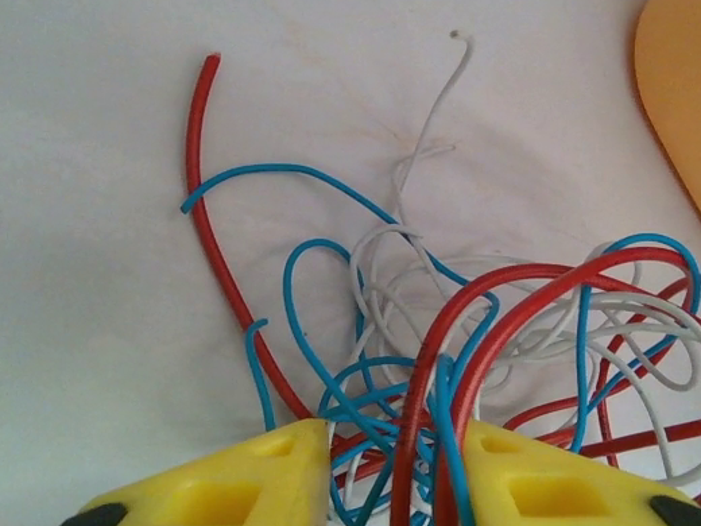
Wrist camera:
### How much further from the lens than the surface at <73, 161> is the surface at <504, 33>?
By about 6.3 cm.

### The surface at <4, 235>: less than 6.5 cm from camera?
no

### Between the surface at <23, 397> and the surface at <353, 340>, which is nearer the lens?
That's the surface at <23, 397>.

### Which is closer: the surface at <636, 31>, the surface at <31, 39>?
The surface at <31, 39> is closer to the camera.

### How far is the surface at <353, 340> to the surface at <31, 39>?
About 10.0 cm, straight-line.

